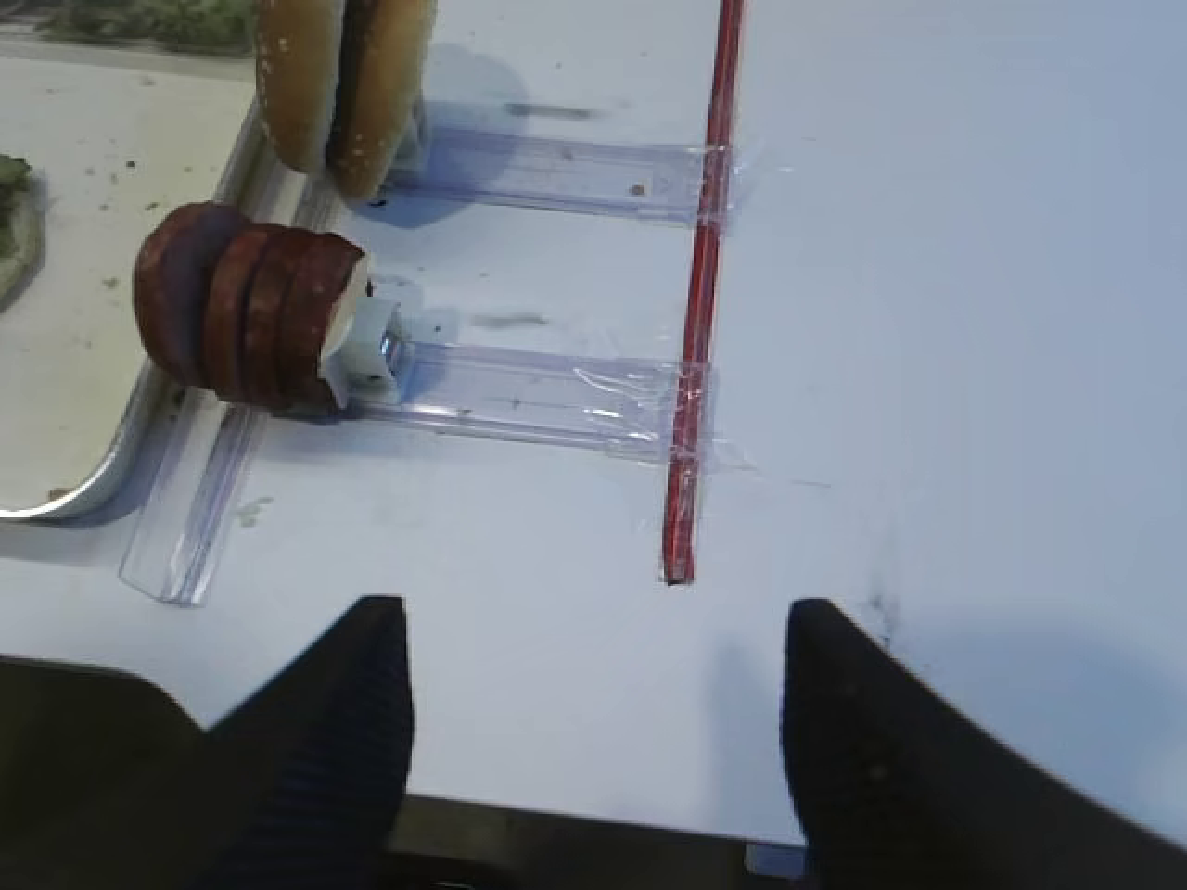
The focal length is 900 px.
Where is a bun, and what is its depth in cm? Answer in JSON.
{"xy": [299, 32], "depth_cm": 29.9}
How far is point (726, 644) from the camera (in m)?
0.102
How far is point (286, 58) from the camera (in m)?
0.302
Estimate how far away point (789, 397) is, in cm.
34.5
